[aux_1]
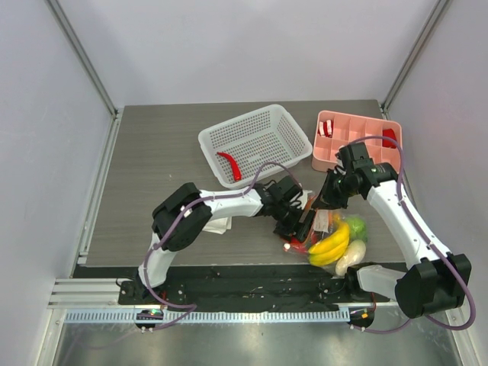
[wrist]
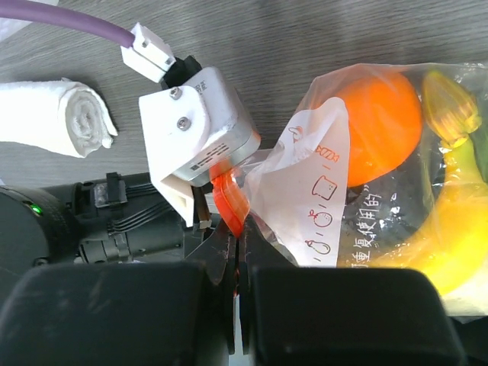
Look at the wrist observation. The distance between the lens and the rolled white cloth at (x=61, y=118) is 31.6 cm.
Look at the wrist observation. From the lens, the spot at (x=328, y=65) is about 22.1 cm away.
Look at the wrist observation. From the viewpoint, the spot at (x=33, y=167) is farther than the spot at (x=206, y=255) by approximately 46.0 cm.
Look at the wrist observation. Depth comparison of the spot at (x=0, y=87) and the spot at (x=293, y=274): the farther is the spot at (x=0, y=87).
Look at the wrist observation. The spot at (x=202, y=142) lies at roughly 12.1 cm from the camera.
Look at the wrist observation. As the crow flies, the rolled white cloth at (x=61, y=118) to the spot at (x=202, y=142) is 26.9 cm.
